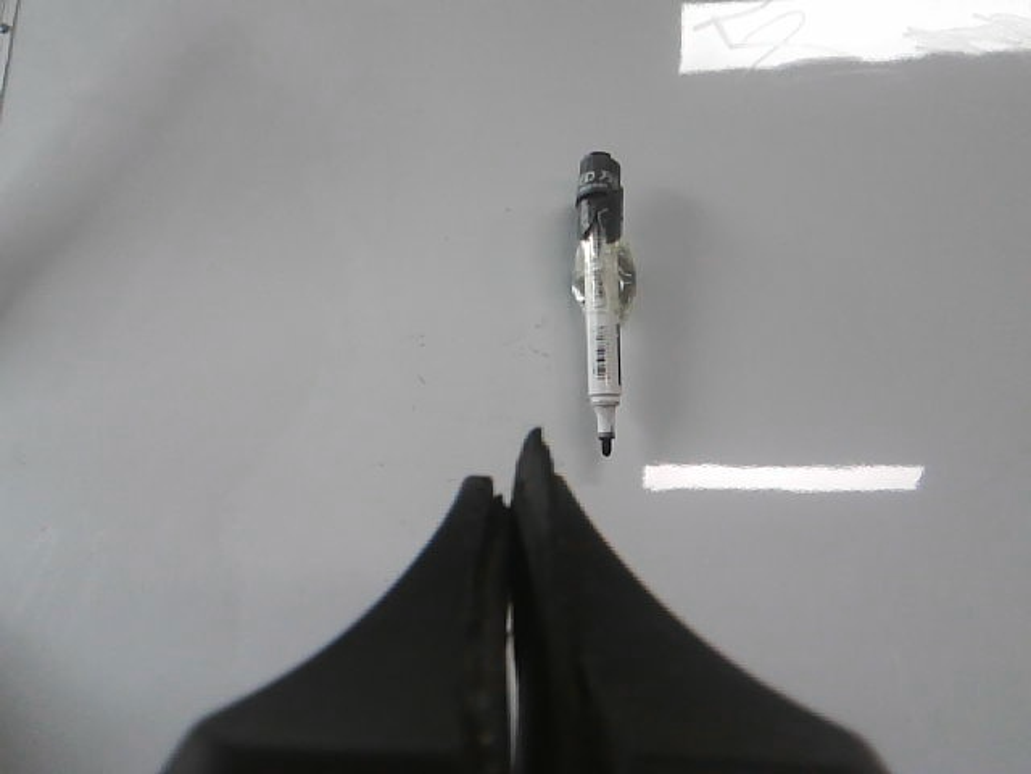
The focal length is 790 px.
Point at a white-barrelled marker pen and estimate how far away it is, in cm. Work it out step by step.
Pixel: (601, 305)
Edges: (604, 152), (604, 455)
Size in the image = 455 − 152 = 303 px
Actual size ≈ 13.1 cm
Depth = focal length × actual size ÷ size in the image = 790 × 13.1 ÷ 303 = 34.2 cm
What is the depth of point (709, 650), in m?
0.073
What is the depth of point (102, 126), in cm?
41.5
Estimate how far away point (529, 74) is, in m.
0.403
